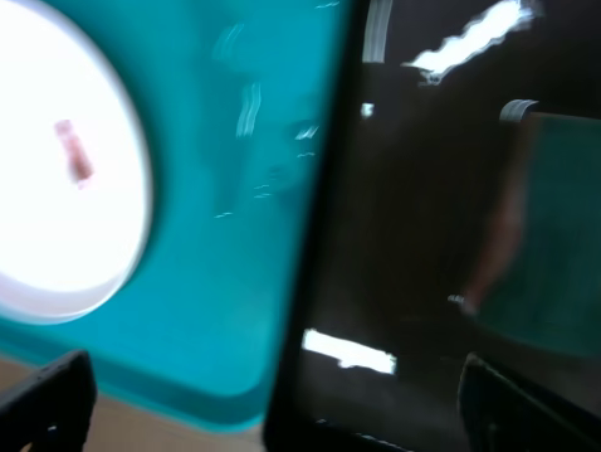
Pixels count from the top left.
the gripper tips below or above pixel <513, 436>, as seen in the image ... above
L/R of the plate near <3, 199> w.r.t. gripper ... left
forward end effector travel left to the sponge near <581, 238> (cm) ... 7.3
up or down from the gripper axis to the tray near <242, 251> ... down
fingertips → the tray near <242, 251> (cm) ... 13.4
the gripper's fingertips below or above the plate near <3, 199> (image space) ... below
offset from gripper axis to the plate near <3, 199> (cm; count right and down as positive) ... (-17.4, +2.2)
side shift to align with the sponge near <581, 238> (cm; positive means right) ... +12.1
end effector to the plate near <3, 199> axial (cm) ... 16.7
